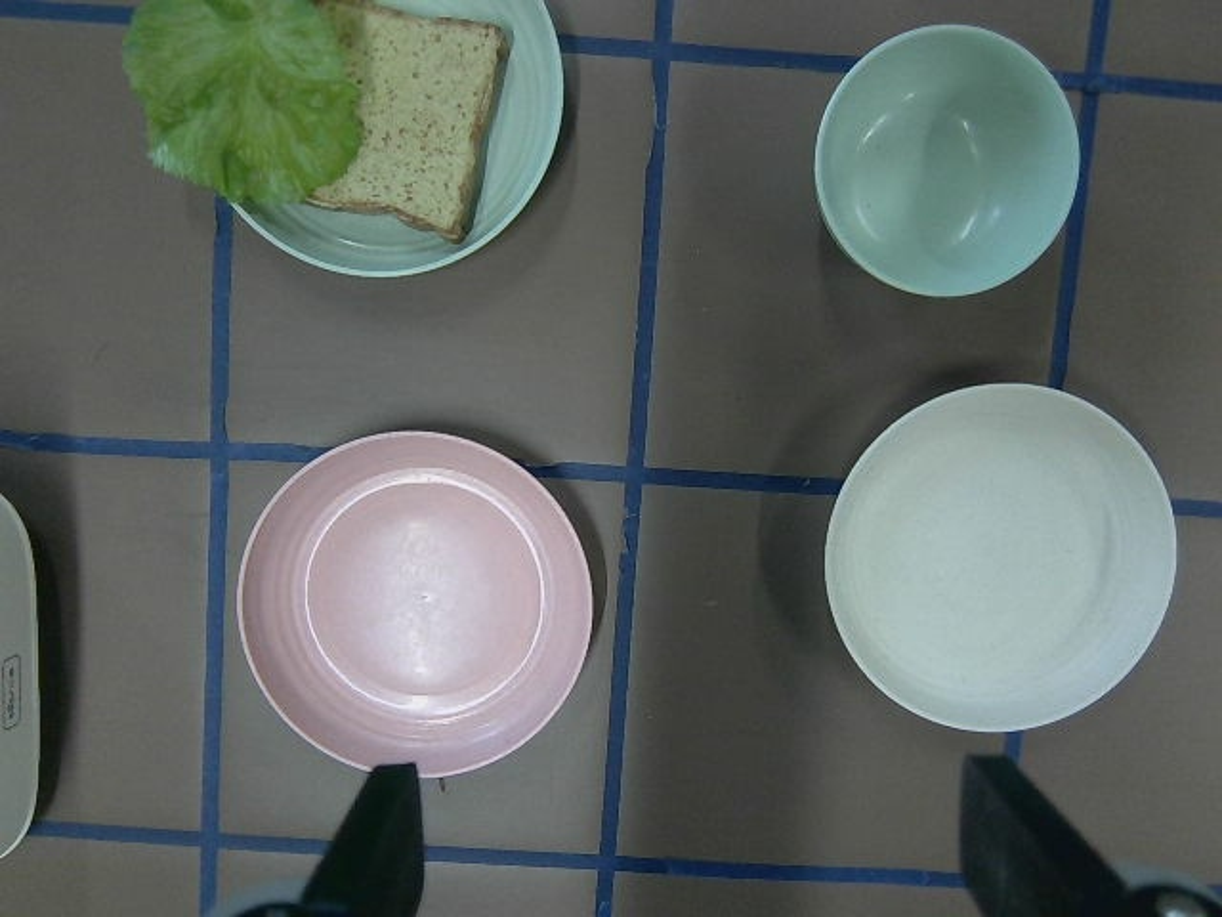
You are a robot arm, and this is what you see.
> Where would the pink plate at pixel (413, 581) land, bottom or top, once the image is given a quarter-turn counterclockwise? Return JSON.
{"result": "bottom"}
> Would a small pan to the left move the pink plate at pixel (413, 581) closer to the edge of the picture? Return JSON.
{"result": "no"}
> To move the cream plate at pixel (999, 562) away from the middle of the image, do I slide it left or right? Return JSON.
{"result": "right"}
